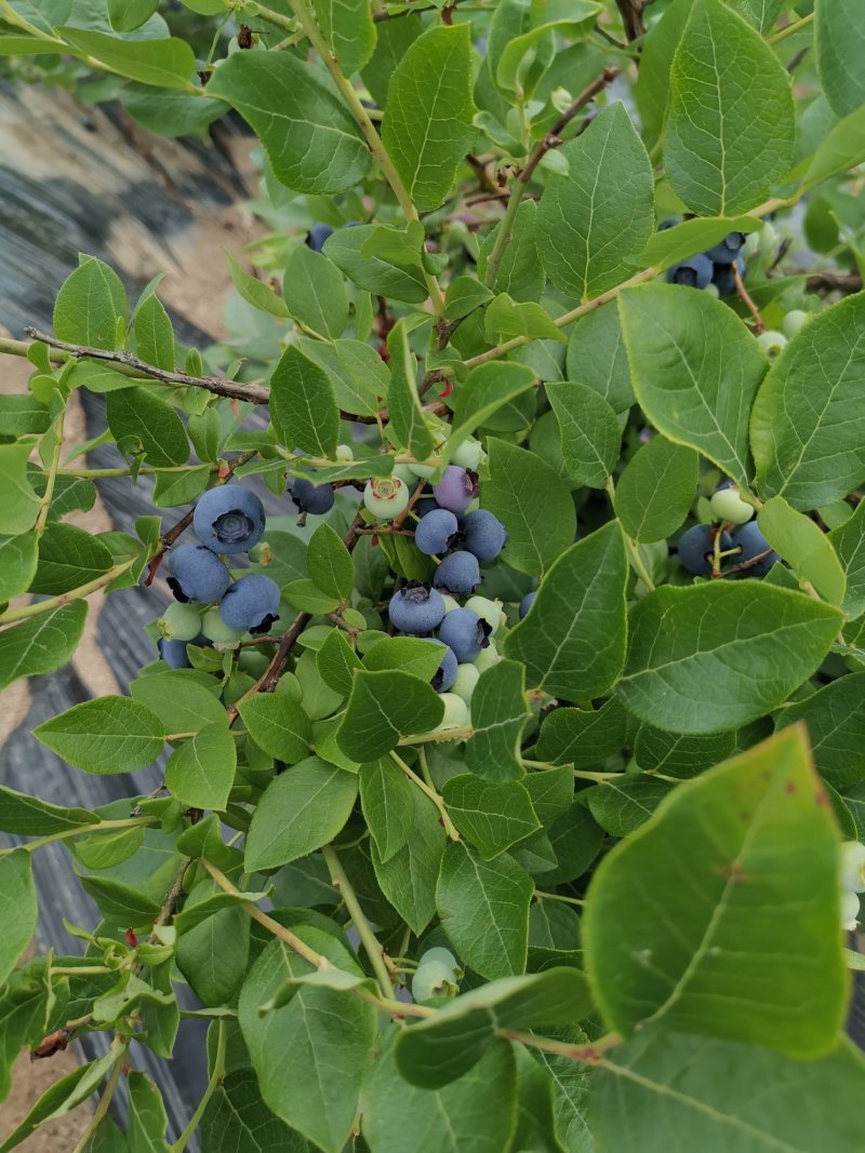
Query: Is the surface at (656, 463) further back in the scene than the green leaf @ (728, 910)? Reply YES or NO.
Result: YES
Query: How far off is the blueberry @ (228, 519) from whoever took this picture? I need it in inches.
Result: roughly 10.5 in
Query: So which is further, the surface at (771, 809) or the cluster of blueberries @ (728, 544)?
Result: the cluster of blueberries @ (728, 544)
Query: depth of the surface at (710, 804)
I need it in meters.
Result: roughly 0.153 m
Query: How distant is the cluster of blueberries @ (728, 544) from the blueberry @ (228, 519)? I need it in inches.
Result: roughly 5.4 in
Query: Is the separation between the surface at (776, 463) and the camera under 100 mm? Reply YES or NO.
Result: NO
